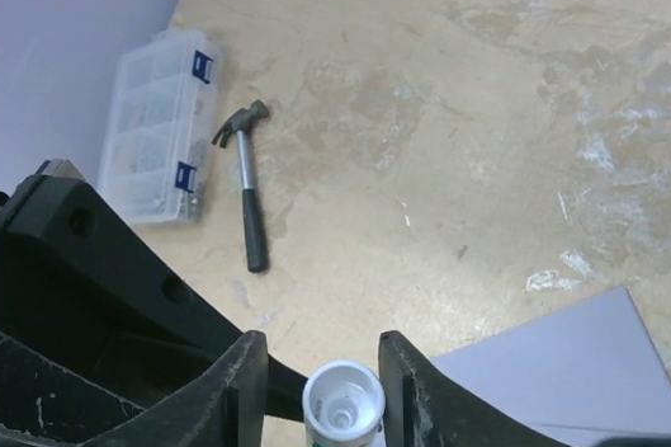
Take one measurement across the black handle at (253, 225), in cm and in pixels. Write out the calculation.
Real size ≈ 8.1 cm
Opposite edges: (250, 189), (259, 272)
Size in the image = √((259 − 250)² + (272 − 189)²) = 83 px
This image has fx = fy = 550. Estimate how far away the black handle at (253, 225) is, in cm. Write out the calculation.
Distance from the camera = focal length × real size ÷ size in the image = 550 × 8.1 ÷ 83 = 53.7 cm
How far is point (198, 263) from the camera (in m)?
0.560
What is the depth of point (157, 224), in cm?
60.6
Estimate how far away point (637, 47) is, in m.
0.354
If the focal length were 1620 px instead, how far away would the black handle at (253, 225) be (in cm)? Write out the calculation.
Distance from the camera = focal length × real size ÷ size in the image = 1620 × 8.1 ÷ 83 = 158.1 cm
